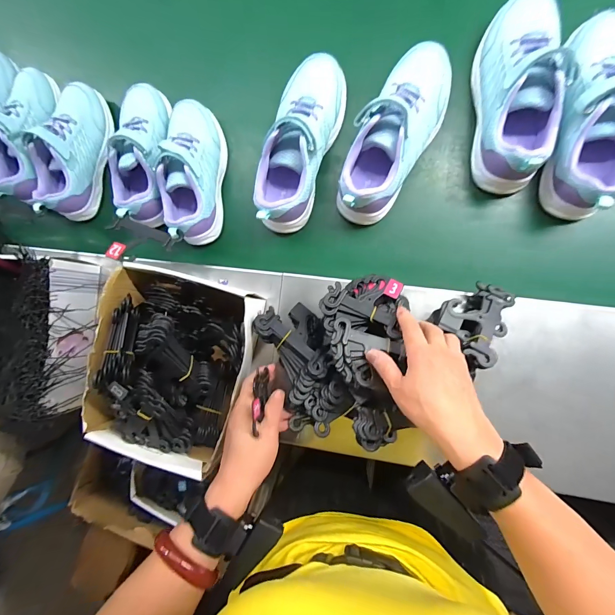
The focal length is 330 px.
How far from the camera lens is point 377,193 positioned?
0.415 meters

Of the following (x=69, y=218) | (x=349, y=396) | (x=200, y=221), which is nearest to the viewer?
(x=349, y=396)

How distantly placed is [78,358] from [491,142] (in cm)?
61.5

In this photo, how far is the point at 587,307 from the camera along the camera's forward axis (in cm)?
41.5

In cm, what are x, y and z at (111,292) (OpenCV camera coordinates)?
(-24.6, -1.8, 41.5)

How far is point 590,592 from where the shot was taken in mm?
222

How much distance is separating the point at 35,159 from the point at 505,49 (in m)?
0.658

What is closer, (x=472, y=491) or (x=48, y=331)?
(x=472, y=491)

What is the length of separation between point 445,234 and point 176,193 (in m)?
0.411

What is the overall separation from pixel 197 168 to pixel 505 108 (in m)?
0.395

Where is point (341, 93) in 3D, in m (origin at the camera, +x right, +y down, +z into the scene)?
(0.047, -0.296, 0.455)

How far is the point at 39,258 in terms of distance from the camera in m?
0.418

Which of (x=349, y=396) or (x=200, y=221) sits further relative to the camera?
(x=200, y=221)

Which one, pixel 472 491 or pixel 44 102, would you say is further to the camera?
pixel 44 102

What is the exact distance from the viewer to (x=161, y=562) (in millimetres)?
303

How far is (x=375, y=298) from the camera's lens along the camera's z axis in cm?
41.1

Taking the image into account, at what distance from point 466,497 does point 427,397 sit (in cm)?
8.4

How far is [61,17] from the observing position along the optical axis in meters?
0.835

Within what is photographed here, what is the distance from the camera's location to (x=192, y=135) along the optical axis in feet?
1.546

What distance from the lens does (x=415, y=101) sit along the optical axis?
0.411 metres

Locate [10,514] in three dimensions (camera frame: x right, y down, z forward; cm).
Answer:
(-75.7, 52.8, 84.3)

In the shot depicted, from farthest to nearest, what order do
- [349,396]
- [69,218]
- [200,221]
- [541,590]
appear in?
[69,218] > [200,221] > [349,396] > [541,590]

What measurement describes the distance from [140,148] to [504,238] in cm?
53.9
